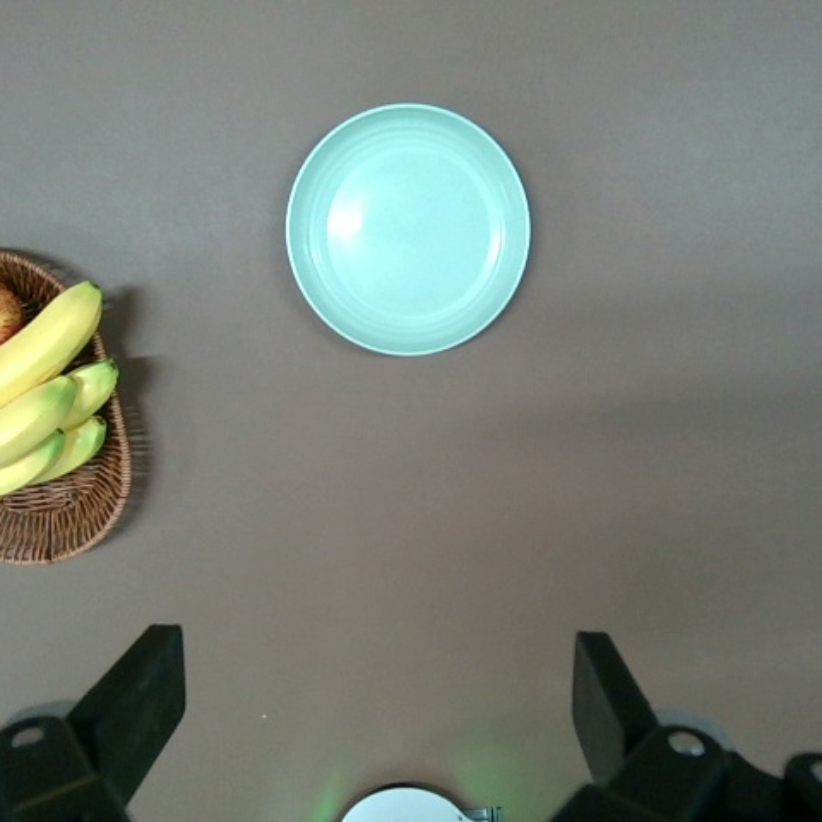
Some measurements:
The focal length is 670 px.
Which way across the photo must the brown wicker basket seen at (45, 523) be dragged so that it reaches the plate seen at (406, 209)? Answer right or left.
right

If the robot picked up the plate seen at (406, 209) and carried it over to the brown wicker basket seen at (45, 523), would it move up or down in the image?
down

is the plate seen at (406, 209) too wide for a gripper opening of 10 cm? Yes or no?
yes

